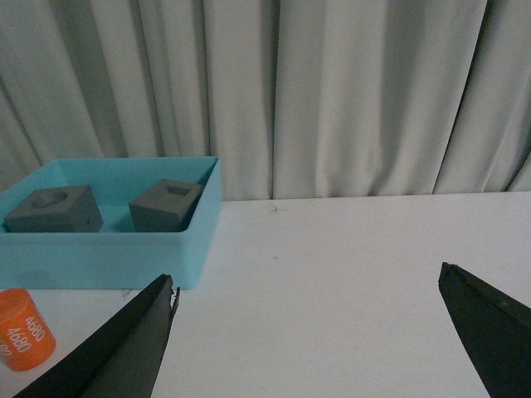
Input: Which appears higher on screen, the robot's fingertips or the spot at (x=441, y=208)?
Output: the spot at (x=441, y=208)
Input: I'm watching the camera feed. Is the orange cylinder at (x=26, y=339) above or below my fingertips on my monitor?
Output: below
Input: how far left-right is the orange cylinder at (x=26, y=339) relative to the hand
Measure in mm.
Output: 264 millimeters to the left
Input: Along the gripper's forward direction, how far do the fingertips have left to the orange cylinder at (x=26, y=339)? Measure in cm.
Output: 15.3 centimeters
